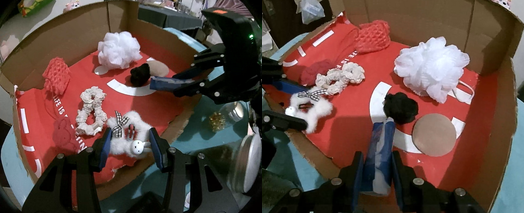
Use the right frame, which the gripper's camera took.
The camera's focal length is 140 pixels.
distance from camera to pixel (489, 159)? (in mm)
100 mm.
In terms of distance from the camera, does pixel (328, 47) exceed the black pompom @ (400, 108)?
Yes.
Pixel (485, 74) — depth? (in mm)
211 mm.
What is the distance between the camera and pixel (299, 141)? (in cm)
12.9 cm.
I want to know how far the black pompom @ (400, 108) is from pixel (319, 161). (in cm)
10.3 cm.
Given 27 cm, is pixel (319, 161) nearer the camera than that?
Yes.
